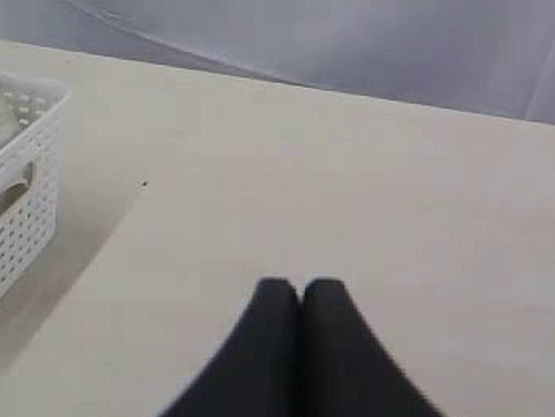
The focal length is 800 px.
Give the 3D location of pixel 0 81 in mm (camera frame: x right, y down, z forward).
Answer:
(-152, -70, 437)

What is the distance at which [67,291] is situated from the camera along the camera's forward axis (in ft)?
1.430

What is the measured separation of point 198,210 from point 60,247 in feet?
0.287

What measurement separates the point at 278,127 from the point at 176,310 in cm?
20.7

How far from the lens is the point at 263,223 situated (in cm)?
49.8

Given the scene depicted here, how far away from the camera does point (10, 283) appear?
0.429 meters

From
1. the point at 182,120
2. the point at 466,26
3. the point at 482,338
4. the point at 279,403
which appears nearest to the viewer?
the point at 279,403

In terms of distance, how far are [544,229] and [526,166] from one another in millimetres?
76

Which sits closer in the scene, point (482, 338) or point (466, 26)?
point (482, 338)

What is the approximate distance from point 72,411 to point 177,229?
0.464 feet

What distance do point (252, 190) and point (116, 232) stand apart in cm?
9.6

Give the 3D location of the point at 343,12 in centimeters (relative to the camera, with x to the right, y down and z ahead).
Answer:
(7.1, -21.2, 85.0)

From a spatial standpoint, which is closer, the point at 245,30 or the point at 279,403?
the point at 279,403

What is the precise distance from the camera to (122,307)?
16.90 inches

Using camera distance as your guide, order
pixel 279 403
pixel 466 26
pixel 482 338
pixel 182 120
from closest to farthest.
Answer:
pixel 279 403, pixel 482 338, pixel 182 120, pixel 466 26

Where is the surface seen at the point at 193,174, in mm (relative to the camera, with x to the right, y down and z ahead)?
(-56, -23, 536)

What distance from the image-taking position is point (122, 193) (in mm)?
511

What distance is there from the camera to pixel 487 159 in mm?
582

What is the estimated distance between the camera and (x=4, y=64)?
2.116 ft

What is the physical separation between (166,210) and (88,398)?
5.88 inches

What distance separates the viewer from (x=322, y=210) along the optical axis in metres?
0.514

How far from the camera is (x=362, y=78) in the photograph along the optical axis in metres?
0.892

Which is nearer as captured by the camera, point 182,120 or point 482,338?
point 482,338
